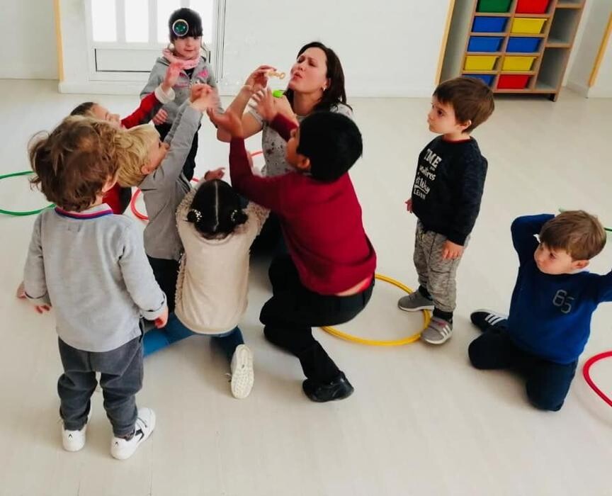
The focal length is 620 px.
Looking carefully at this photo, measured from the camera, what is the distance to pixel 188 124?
1.70 meters

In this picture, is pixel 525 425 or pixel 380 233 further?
pixel 380 233

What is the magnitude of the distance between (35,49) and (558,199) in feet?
11.0

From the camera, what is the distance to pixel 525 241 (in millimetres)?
1935

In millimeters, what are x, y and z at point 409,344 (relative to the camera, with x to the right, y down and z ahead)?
(353, 331, 2113)

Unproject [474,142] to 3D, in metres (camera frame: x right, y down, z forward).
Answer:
(0.53, -0.33, 1.92)

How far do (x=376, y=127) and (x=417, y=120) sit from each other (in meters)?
0.36

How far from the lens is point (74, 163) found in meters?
1.24

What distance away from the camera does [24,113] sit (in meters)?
3.57

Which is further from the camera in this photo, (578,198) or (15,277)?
(578,198)

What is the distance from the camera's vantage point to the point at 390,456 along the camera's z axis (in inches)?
66.3

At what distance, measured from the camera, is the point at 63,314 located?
137cm

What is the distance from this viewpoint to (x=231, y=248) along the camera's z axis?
5.52 ft

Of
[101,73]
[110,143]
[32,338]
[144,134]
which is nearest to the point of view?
[110,143]

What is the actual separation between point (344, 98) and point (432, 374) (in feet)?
3.16

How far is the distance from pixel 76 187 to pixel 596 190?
2931 mm

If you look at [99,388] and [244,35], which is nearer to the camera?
[99,388]

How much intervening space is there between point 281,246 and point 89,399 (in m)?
1.03

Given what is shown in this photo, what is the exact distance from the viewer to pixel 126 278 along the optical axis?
4.38 ft

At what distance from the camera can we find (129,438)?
158 centimetres

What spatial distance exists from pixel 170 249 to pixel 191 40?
0.90 m

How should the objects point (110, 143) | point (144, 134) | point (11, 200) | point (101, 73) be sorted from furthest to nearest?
1. point (101, 73)
2. point (11, 200)
3. point (144, 134)
4. point (110, 143)

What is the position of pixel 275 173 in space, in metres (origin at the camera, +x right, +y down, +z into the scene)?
(-0.10, -0.26, 2.15)
